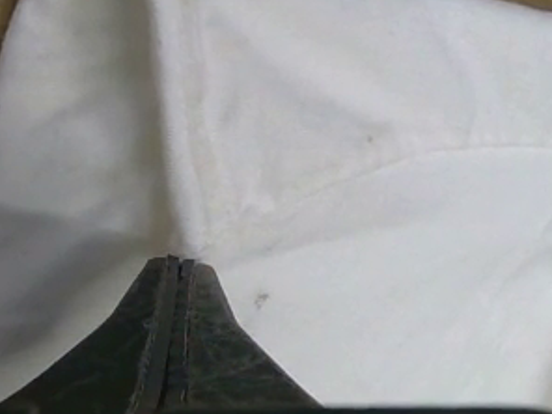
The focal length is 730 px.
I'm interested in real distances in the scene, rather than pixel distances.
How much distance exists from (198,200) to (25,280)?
0.04 meters

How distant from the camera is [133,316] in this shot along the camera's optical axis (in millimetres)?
108

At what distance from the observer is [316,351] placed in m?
0.20

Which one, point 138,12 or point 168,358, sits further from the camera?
point 138,12

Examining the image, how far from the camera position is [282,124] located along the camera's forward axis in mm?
168

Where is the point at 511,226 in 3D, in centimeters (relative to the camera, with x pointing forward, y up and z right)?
(22.8, -0.6, 7.1)

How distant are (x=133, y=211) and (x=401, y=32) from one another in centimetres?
8.0

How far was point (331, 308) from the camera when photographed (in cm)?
19.4

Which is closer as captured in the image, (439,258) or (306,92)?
(306,92)

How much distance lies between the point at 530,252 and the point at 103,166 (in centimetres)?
14.8

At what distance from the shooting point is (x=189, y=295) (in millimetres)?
118

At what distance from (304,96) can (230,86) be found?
0.02m

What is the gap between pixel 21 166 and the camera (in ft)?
0.45

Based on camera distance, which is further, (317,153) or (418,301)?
(418,301)

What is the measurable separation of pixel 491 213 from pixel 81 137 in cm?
12.9

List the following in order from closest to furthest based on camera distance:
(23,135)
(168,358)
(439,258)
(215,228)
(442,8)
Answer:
(168,358), (23,135), (215,228), (442,8), (439,258)

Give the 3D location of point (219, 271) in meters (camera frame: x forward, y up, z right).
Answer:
(0.167, -0.015, -0.013)

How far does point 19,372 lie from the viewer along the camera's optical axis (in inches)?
5.79

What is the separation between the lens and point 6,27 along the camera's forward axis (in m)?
0.13

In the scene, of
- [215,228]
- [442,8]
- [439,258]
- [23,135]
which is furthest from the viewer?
[439,258]

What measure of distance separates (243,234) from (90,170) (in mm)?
40

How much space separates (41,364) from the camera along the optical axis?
0.15 meters

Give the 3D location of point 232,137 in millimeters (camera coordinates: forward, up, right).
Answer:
(160, 15, -10)
